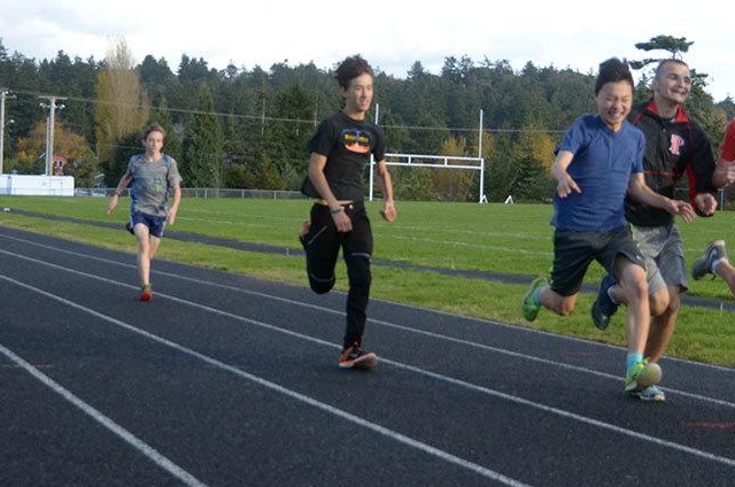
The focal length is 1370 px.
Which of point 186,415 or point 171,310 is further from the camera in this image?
point 171,310

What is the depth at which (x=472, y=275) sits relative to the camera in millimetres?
19475

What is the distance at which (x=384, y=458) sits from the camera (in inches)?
261

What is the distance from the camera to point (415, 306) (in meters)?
14.9

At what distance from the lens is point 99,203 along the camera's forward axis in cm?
6513

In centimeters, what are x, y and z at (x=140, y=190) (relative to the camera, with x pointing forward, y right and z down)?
(1504, -245, -58)

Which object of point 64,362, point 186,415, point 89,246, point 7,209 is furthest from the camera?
point 7,209

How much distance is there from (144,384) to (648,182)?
342 cm

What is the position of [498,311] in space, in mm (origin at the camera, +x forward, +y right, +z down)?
(14127, 1356, 705)

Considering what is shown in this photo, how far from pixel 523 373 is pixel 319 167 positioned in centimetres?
205

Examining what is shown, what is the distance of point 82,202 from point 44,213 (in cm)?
1695

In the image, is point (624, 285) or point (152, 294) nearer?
point (624, 285)

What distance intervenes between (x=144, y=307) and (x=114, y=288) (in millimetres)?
2414

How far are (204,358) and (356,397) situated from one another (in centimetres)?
205

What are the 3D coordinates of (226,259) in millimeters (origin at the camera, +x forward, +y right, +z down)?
(22841, -2311, 254)

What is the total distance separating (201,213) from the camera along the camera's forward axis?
49.8 meters

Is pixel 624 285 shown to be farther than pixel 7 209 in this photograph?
No

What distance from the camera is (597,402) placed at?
333 inches

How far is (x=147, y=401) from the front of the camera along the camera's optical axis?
8.16 metres

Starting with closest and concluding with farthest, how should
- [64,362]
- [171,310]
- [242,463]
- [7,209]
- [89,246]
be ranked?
[242,463], [64,362], [171,310], [89,246], [7,209]

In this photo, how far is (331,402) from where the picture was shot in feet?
27.0

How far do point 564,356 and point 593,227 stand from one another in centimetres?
263

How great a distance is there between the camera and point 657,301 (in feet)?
27.5
